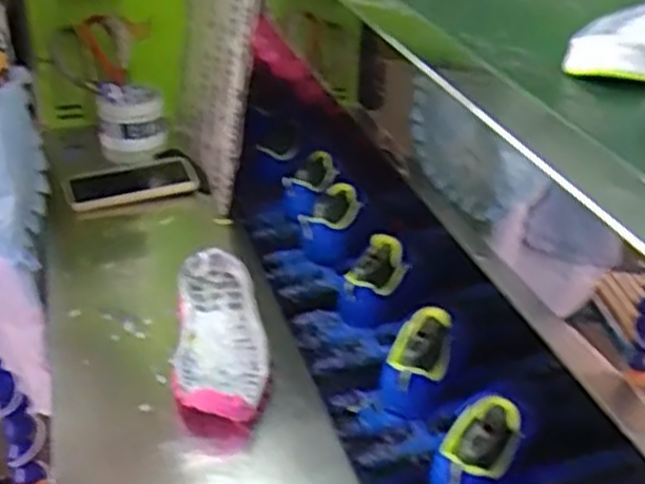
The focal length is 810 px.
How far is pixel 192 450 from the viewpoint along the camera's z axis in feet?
2.388

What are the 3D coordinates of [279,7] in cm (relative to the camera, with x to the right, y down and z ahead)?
(-6.7, -36.6, 127.5)

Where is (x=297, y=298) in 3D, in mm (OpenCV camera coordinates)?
(-31, 72, 1017)

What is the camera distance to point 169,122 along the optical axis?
4.373 feet

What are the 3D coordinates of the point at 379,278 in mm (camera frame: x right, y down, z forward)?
(65, 42, 917)

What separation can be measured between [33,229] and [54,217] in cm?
4.2

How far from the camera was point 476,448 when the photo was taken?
26.66 inches

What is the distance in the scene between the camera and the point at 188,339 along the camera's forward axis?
0.805 meters

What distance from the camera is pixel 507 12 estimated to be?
2.581 ft

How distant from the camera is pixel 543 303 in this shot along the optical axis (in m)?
1.256

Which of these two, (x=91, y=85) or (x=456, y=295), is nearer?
(x=456, y=295)

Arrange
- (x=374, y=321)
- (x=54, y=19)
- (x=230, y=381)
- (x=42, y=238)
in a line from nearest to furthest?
(x=230, y=381) < (x=374, y=321) < (x=42, y=238) < (x=54, y=19)

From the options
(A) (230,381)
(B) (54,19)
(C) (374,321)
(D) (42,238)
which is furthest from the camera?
(B) (54,19)

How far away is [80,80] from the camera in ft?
4.215

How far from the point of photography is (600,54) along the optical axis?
21.28 inches

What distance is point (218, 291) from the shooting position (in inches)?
35.56

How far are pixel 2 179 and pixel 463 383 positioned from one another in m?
0.540

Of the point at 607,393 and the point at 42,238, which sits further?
the point at 42,238

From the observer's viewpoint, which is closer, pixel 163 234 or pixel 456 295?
pixel 456 295

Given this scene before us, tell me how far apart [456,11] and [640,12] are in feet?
0.554

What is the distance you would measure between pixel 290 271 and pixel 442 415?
1.105 feet

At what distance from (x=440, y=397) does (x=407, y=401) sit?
35 millimetres

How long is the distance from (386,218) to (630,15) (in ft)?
1.541
